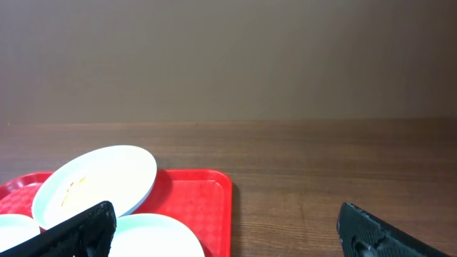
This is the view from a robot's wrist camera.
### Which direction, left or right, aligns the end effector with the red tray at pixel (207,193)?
left

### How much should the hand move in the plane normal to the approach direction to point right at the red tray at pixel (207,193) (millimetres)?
left by 32, then down by 176

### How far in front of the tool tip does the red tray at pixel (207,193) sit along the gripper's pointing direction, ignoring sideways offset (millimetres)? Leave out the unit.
220

